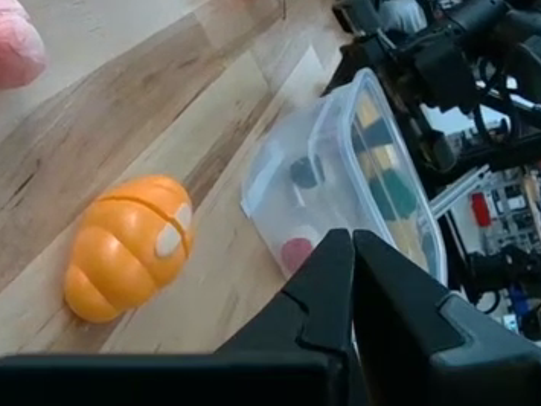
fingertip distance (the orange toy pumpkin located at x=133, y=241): 112 millimetres.
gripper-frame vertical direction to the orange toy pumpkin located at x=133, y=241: Down.
